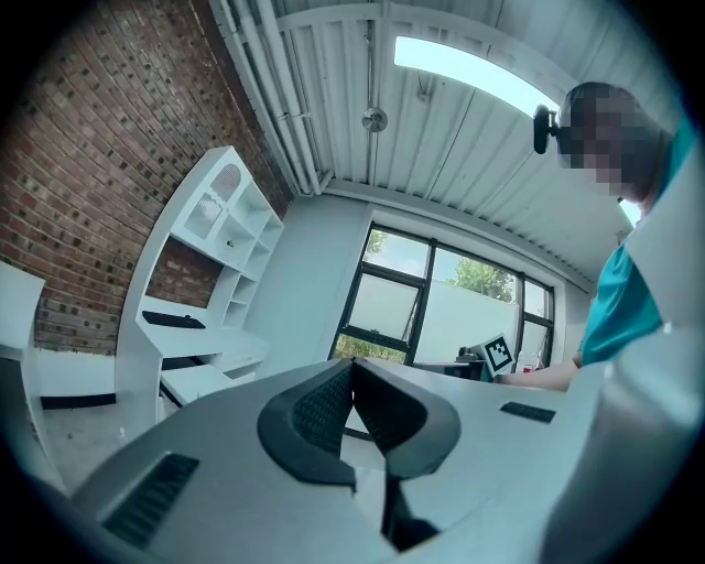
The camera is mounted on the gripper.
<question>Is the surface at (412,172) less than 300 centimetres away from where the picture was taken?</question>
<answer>yes</answer>
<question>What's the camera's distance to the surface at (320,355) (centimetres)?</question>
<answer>165.5 centimetres.</answer>
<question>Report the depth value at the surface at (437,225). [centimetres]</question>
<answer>Roughly 203.3 centimetres.</answer>
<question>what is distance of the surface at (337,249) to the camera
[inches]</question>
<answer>Around 77.2 inches.</answer>
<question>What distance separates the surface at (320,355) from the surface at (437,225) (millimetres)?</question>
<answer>Looks like 2184 millimetres.</answer>
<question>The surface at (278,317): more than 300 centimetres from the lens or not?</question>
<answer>no</answer>
